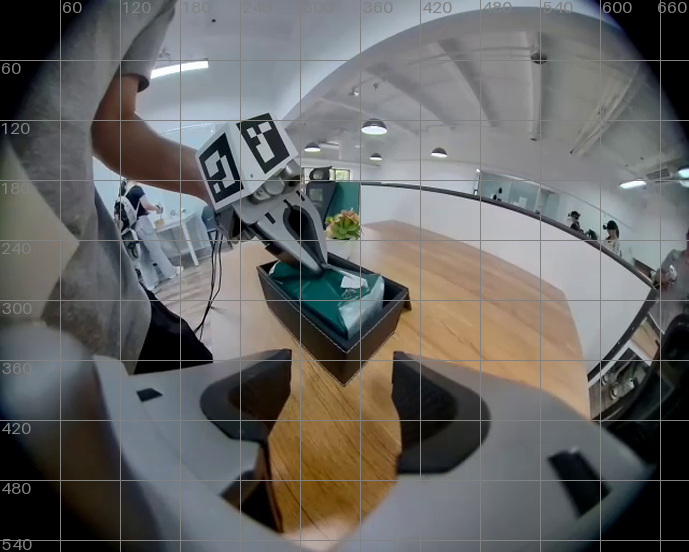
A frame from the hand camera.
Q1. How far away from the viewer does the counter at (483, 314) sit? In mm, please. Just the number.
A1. 297

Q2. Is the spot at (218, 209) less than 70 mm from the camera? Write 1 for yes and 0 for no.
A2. 0

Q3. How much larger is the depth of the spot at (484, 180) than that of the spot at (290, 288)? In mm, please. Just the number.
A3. 3557

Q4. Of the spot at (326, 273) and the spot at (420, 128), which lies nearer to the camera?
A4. spot at (326, 273)

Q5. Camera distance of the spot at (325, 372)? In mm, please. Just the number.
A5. 201

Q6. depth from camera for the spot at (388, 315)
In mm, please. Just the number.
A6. 188

